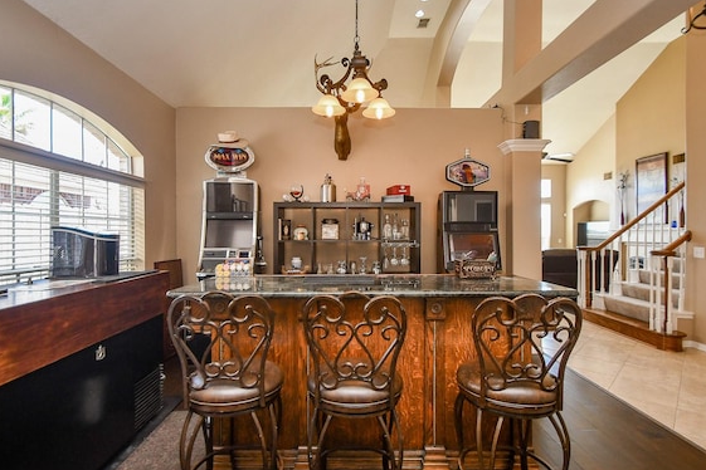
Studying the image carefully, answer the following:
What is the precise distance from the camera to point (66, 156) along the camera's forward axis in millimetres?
2669

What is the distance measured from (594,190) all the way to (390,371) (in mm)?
11233

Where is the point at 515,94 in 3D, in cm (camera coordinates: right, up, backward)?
(183, 159, -404)

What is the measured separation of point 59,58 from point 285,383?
270cm

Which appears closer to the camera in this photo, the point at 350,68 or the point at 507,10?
the point at 350,68

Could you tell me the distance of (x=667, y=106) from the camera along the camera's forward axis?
25.8 feet

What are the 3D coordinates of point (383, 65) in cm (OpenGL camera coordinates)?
(69, 383, -809)

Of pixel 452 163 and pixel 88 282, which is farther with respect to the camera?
pixel 452 163

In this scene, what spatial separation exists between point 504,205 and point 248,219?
3052 mm

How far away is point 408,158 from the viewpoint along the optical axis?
14.6 feet

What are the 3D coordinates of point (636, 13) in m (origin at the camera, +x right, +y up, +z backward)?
(1.96, 1.54, -2.46)

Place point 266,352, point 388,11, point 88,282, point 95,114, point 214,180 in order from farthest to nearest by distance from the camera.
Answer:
point 388,11
point 214,180
point 95,114
point 88,282
point 266,352

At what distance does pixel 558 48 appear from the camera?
324 cm

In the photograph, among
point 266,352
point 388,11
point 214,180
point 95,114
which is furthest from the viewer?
point 388,11

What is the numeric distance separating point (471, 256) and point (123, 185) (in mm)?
3571

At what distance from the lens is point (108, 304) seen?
7.19 feet

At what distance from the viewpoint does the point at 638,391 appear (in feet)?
10.6

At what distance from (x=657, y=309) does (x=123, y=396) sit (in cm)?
554

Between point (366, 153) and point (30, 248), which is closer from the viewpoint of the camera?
point (30, 248)

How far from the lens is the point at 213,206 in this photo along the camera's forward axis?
13.0 feet

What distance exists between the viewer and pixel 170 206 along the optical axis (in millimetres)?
4201

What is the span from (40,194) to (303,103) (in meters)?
5.32

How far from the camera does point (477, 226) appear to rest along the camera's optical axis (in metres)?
4.05
